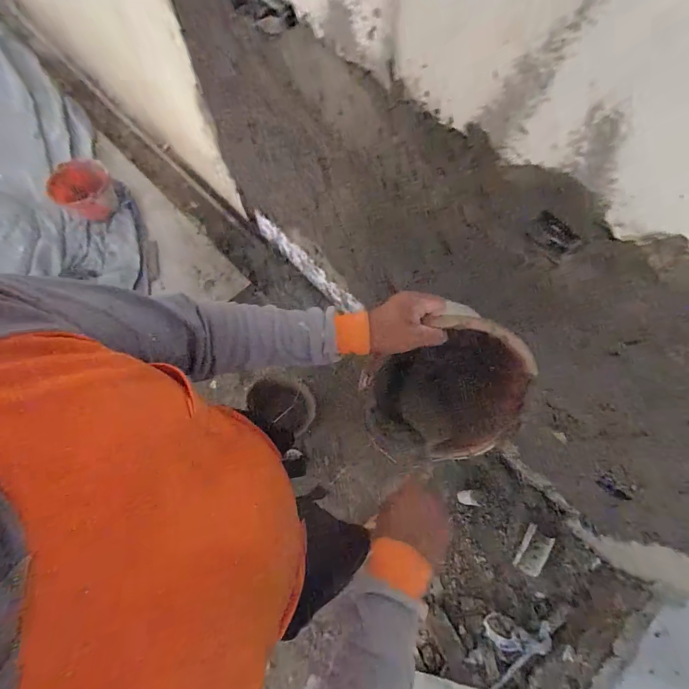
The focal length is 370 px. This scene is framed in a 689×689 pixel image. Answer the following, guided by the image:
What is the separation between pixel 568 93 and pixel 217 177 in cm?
129.9

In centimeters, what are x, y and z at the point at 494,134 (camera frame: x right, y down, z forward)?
(20.5, -28.7, 50.2)

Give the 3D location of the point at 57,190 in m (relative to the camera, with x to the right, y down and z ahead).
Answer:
(-1.107, -0.593, 1.416)

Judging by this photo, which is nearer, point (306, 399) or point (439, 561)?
point (306, 399)

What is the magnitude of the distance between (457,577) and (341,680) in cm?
106.0

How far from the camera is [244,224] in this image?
59.96 inches

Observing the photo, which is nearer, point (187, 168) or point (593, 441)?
point (593, 441)

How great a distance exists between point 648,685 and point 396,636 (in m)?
0.96

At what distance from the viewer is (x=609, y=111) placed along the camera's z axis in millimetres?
389

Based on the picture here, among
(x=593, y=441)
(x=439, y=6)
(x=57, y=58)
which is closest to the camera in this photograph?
(x=439, y=6)

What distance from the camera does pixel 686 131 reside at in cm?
35.5

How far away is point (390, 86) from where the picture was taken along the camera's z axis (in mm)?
575

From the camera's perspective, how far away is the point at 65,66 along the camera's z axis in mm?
1708

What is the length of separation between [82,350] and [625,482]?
102.9 cm

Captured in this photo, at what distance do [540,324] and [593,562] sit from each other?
96.6 cm

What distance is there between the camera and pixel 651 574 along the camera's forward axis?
1.02 metres

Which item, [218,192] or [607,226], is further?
[218,192]

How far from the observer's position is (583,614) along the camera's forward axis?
1.09 meters

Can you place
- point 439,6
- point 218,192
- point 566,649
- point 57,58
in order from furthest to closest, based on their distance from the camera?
1. point 57,58
2. point 218,192
3. point 566,649
4. point 439,6

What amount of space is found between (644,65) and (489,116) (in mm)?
171

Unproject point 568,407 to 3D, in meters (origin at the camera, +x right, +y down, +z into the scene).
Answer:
(0.475, 0.133, 0.779)

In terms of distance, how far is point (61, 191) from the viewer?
1417 mm

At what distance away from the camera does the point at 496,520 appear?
1.24 meters
